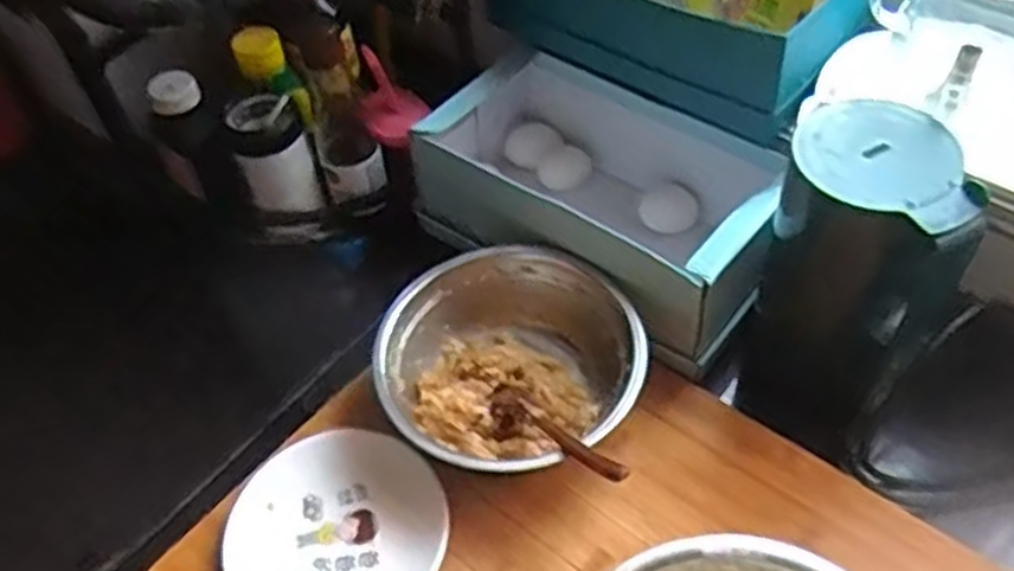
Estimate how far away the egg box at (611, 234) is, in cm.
74.6
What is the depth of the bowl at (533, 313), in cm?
66.0
